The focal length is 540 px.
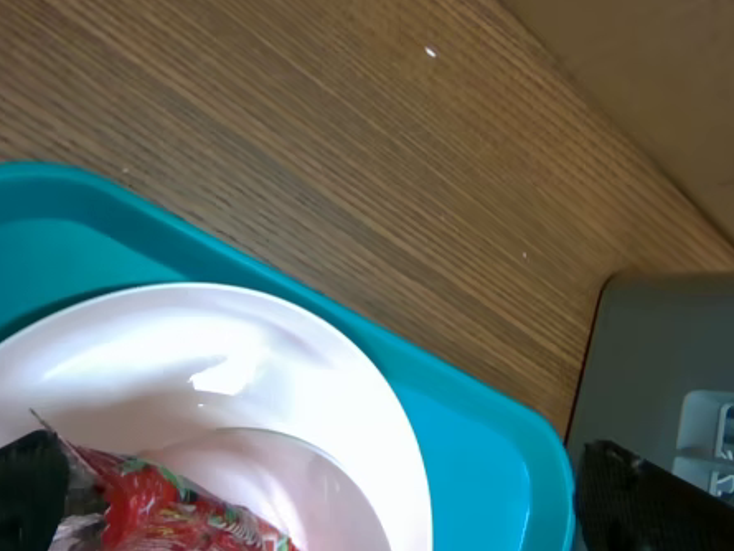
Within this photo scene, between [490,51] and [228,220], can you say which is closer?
[228,220]

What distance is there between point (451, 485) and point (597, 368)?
115mm

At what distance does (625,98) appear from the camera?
0.332 m

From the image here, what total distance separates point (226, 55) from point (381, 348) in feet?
0.441

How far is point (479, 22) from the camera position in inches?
11.56

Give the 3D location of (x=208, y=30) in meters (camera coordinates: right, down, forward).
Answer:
(-0.063, -0.098, 0.208)

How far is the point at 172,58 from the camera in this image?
7.82 inches

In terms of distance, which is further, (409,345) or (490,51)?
(490,51)

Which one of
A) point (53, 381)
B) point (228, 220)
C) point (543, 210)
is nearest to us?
point (53, 381)

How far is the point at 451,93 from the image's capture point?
27.8cm

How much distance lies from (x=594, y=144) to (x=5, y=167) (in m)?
0.315

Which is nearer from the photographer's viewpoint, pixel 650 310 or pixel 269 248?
pixel 269 248

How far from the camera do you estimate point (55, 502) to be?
0.290 feet

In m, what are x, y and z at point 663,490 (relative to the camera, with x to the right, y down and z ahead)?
(0.041, 0.030, 0.077)

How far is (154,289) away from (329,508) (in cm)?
8.8

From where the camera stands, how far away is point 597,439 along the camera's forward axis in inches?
11.28

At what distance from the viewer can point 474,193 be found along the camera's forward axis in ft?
0.917

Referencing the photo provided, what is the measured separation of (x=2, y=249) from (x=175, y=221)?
0.054 meters

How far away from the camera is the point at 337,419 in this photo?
19.0cm

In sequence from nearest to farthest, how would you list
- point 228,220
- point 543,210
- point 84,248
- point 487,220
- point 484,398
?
point 84,248 < point 228,220 < point 484,398 < point 487,220 < point 543,210

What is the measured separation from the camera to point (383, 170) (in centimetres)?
24.9

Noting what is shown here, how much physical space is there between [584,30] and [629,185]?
0.106 m

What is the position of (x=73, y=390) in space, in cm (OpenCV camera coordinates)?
(-8.9, 3.5, 15.6)
